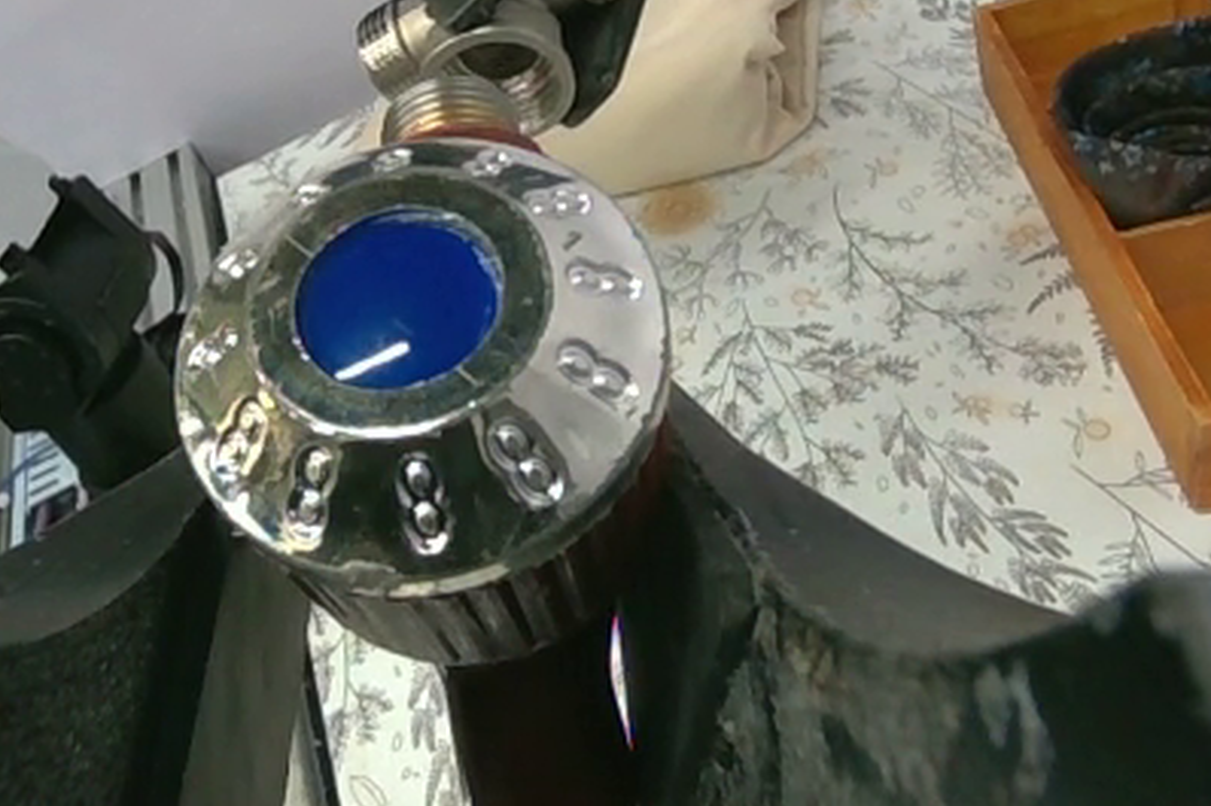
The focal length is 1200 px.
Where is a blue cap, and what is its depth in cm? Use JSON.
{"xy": [424, 354], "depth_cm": 8.3}
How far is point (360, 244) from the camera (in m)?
0.089
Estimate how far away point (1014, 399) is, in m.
0.443
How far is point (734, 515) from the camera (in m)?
0.091
